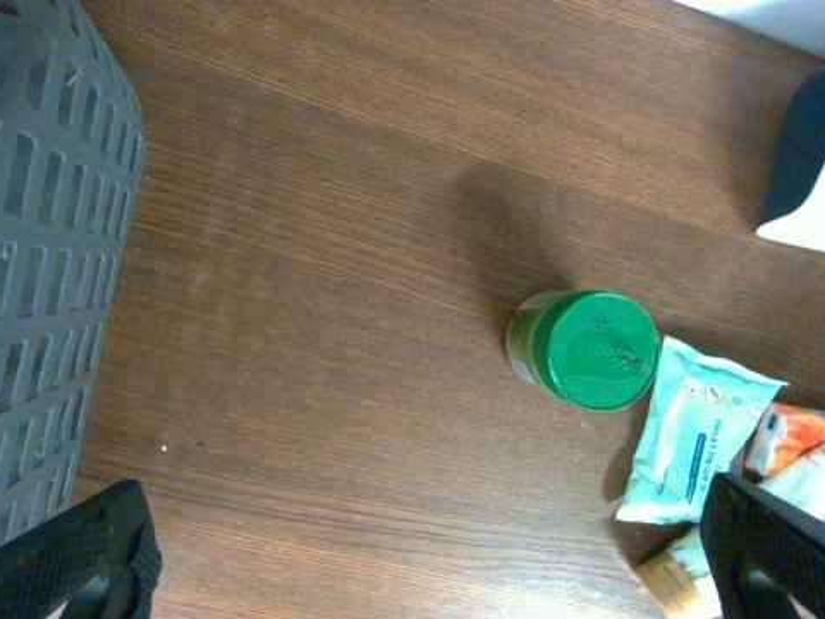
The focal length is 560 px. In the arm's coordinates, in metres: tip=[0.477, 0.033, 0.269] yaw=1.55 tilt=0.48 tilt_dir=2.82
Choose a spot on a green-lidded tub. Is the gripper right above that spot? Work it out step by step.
Green-lidded tub: pixel (580, 332)
Spot straight below the gripper: (366, 361)
Error right in the picture ~ 0.111 m
Error up in the picture ~ 0.023 m
Picture right, in the arm's axes = (cos(yaw), sin(yaw)) = (cos(1.55), sin(1.55)) = (0.021, 1.000)
Picture up, in the arm's axes = (-sin(yaw), cos(yaw)) = (-1.000, 0.021)
Move = error right * picture right + error up * picture up = 0.111 * (0.021, 1.000) + 0.023 * (-1.000, 0.021) = (-0.021, 0.111) m
Target = tip + move = (0.477, 0.033) + (-0.021, 0.111) = (0.456, 0.144) m
Distance to move = sqrt((-0.021)**2 + 0.111**2) = 0.113 m
Lined up (within 0.02 m)? 0.113 >= 0.02, so no
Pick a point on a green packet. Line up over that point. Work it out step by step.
Green packet: pixel (710, 396)
Spot straight below the gripper: (366, 361)
Error right in the picture ~ 0.231 m
Error up in the picture ~ -0.022 m
Picture right, in the arm's axes = (cos(yaw), sin(yaw)) = (cos(1.55), sin(1.55)) = (0.021, 1.000)
Picture up, in the arm's axes = (-sin(yaw), cos(yaw)) = (-1.000, 0.021)
Move = error right * picture right + error up * picture up = 0.231 * (0.021, 1.000) + (-0.022) * (-1.000, 0.021) = (0.027, 0.231) m
Target = tip + move = (0.477, 0.033) + (0.027, 0.231) = (0.504, 0.264) m
Distance to move = sqrt(0.027**2 + 0.231**2) = 0.233 m
Lined up before moving (within 0.02 m)? 0.233 >= 0.02, so no
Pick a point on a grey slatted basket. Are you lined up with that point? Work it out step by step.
Grey slatted basket: pixel (11, 119)
Spot straight below the gripper: (366, 361)
Error right in the picture ~ -0.121 m
Error up in the picture ~ 0.095 m
Picture right, in the arm's axes = (cos(yaw), sin(yaw)) = (cos(1.55), sin(1.55)) = (0.021, 1.000)
Picture up, in the arm's axes = (-sin(yaw), cos(yaw)) = (-1.000, 0.021)
Move = error right * picture right + error up * picture up = -0.121 * (0.021, 1.000) + 0.095 * (-1.000, 0.021) = (-0.098, -0.119) m
Target = tip + move = (0.477, 0.033) + (-0.098, -0.119) = (0.379, -0.086) m
Distance to move = sqrt((-0.098)**2 + (-0.119)**2) = 0.154 m
Lined up (within 0.02 m)? 0.154 >= 0.02, so no
